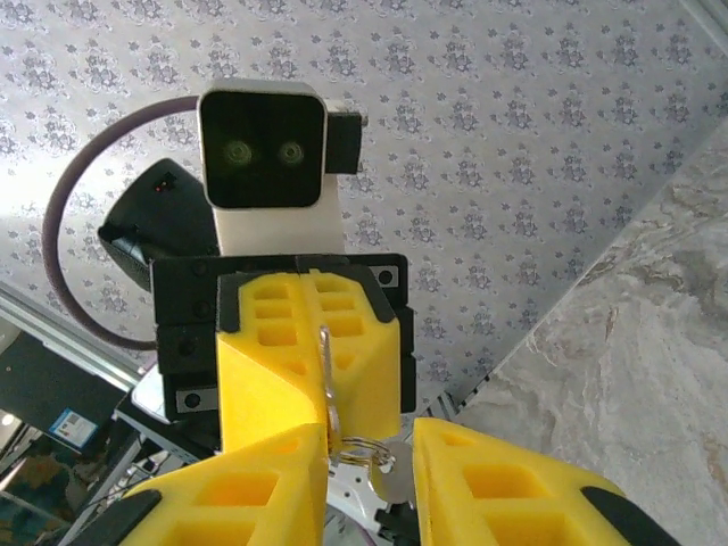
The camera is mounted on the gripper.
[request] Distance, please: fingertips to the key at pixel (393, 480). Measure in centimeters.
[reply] That's about 41.6 centimeters.
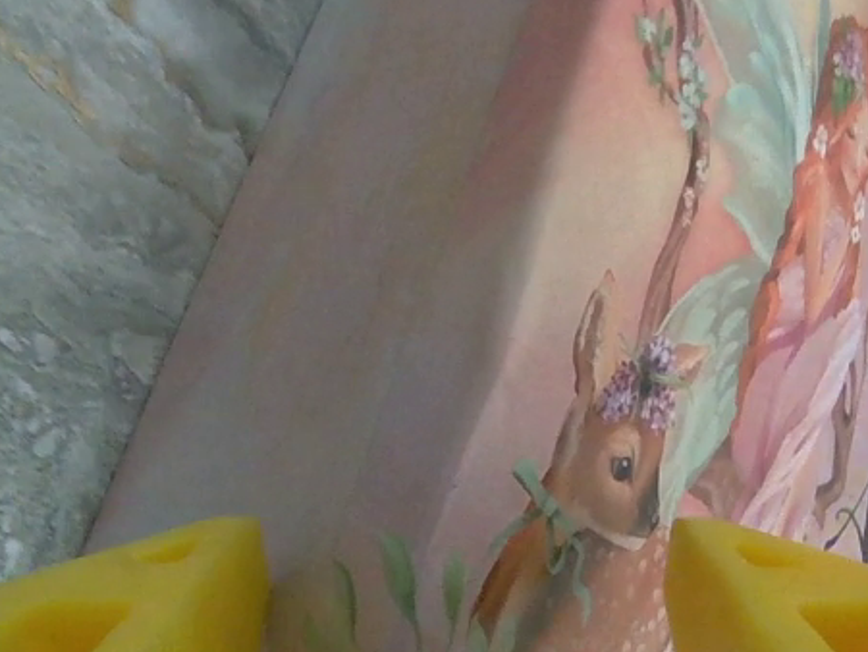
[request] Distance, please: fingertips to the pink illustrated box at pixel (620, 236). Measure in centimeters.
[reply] That's about 4.5 centimeters.
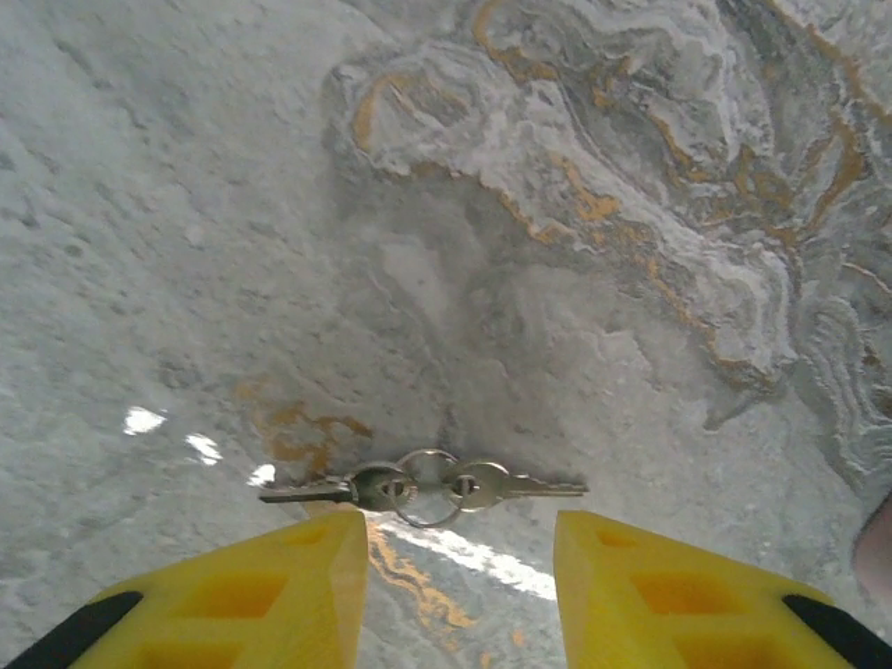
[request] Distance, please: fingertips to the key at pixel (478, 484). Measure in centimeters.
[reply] That's about 2.0 centimeters.
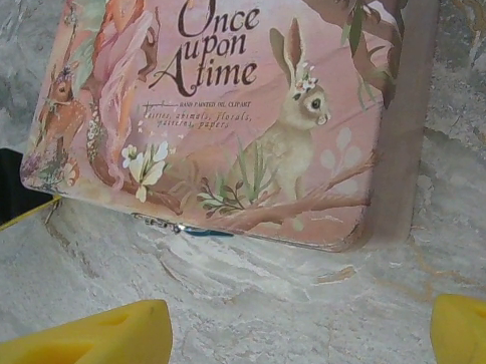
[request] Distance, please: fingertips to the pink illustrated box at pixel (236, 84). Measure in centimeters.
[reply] That's about 12.3 centimeters.
